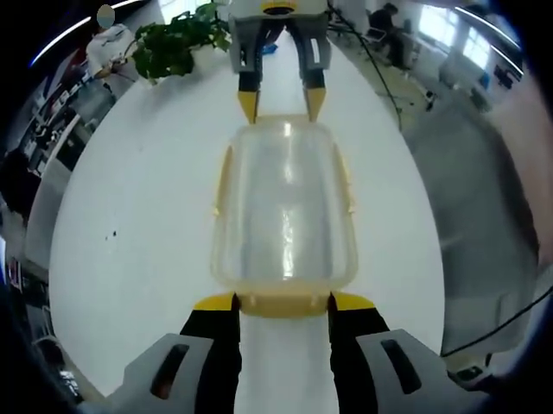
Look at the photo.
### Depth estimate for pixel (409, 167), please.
27.1 cm

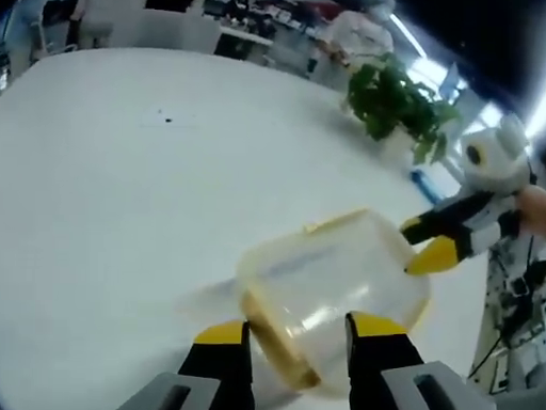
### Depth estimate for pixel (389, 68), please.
46.9 cm

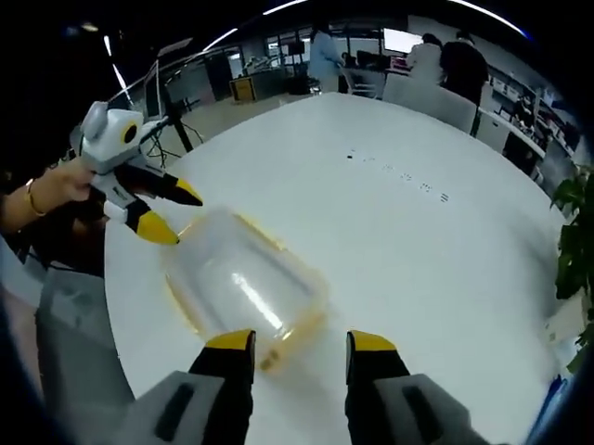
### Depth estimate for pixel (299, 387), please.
15.6 cm

